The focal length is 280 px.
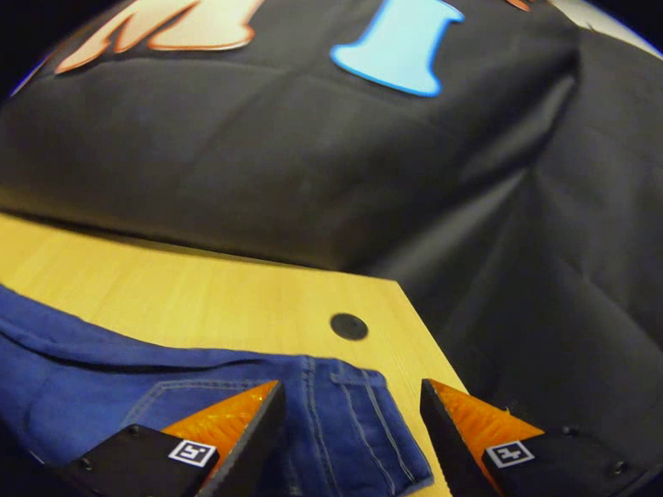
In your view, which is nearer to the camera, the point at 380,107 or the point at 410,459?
the point at 410,459

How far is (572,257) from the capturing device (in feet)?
1.404

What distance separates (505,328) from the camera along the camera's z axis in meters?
0.533

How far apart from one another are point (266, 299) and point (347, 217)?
0.197m

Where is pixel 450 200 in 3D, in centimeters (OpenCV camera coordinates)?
(23.2, -11.1, 49.4)

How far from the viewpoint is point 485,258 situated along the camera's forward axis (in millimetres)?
590

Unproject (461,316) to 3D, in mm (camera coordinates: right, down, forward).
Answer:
(340, 200, 637)

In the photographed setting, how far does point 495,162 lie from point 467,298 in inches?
15.33

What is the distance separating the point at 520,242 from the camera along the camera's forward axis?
53.9cm

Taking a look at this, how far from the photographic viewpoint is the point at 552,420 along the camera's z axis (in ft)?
1.037

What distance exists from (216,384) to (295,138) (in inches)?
13.12

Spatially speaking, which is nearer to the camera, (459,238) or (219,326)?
(219,326)

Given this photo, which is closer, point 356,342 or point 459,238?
point 356,342

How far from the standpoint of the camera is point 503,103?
0.368 meters

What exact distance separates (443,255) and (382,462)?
19.79 inches

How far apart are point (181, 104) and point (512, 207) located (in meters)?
0.684

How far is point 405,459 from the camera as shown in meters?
0.159

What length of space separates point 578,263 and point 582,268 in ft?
0.056

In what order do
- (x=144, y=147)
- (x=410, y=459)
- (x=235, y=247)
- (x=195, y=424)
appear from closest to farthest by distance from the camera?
(x=195, y=424)
(x=410, y=459)
(x=144, y=147)
(x=235, y=247)

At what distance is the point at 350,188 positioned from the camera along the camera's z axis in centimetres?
40.8

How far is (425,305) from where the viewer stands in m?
0.632

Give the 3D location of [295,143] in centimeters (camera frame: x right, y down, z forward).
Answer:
(-5.0, -15.9, 33.7)

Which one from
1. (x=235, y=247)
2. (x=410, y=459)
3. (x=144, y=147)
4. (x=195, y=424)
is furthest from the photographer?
(x=235, y=247)
